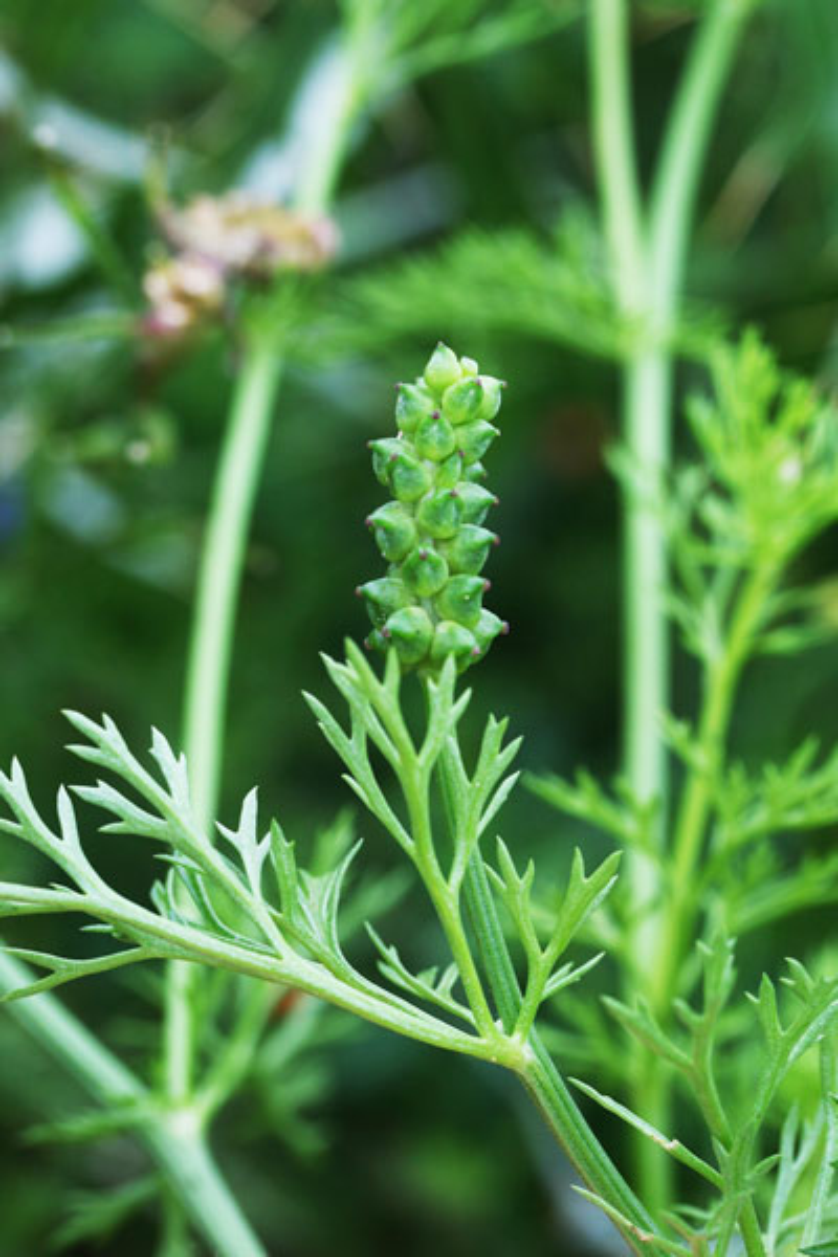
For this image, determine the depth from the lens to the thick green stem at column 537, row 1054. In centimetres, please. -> About 12.6 centimetres.
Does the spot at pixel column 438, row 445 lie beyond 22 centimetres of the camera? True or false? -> False
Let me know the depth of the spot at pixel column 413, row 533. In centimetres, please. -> The spot at pixel column 413, row 533 sits about 12.2 centimetres away.
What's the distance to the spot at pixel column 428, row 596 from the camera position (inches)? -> 4.8 inches, roughly.
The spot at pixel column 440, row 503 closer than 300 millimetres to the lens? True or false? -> True
